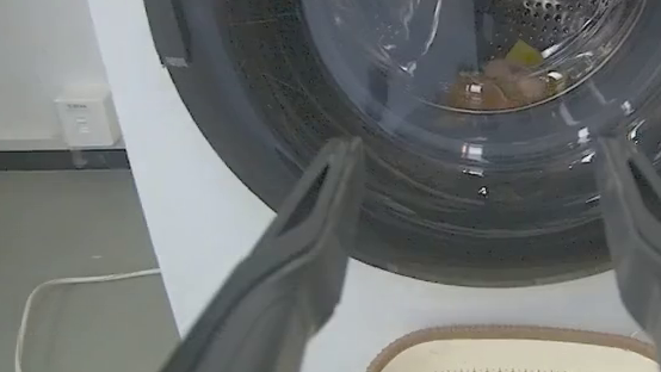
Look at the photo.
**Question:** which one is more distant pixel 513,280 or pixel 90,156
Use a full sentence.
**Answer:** Between pixel 513,280 and pixel 90,156, the greater distance from the camera belongs to pixel 90,156.

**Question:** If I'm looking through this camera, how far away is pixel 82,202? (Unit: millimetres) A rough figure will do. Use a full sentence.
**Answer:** The distance between the lens and pixel 82,202 is 1179 mm.

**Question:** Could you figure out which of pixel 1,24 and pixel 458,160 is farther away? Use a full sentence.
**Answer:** In this photo, of pixel 1,24 and pixel 458,160, the more distant one is pixel 1,24.

